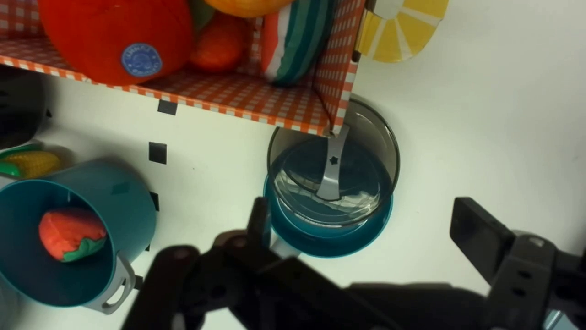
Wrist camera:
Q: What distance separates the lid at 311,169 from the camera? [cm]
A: Approximately 28.7 cm.
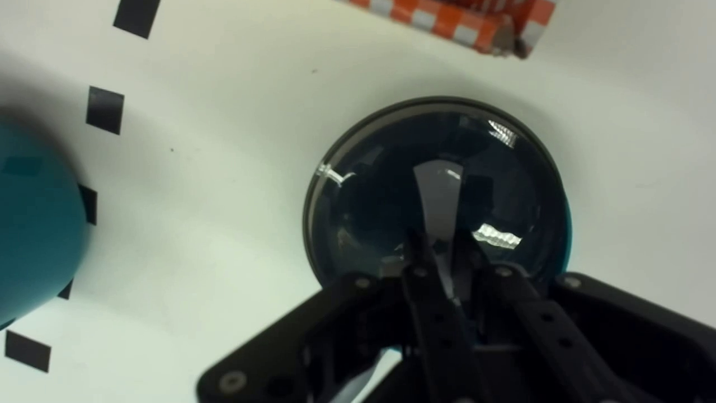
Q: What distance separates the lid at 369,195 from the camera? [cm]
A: Approximately 18.0 cm.
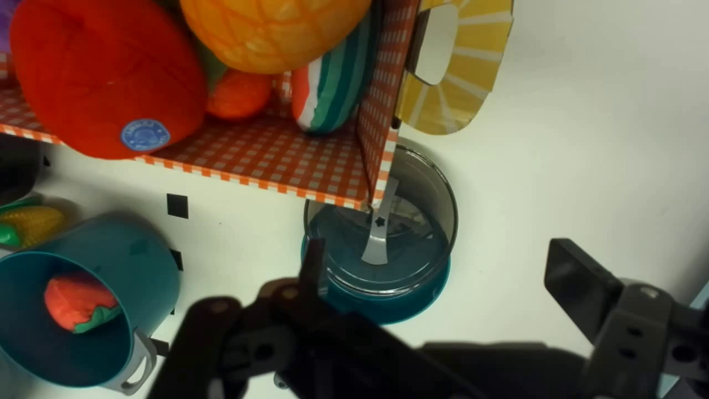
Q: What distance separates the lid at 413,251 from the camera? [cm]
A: Approximately 30.2 cm.
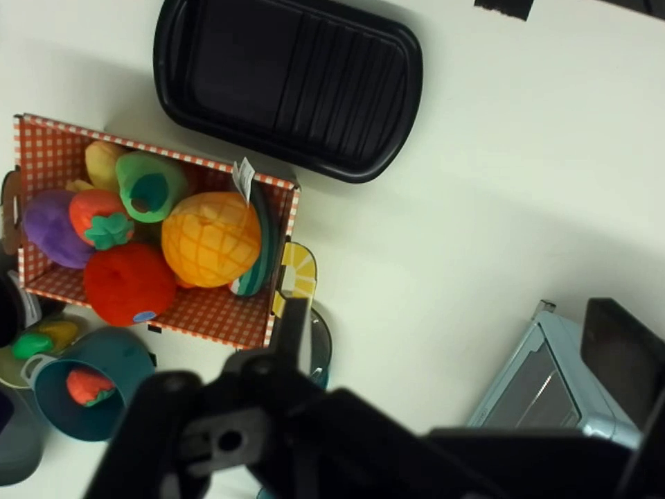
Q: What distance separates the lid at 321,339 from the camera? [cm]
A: Approximately 58.6 cm.
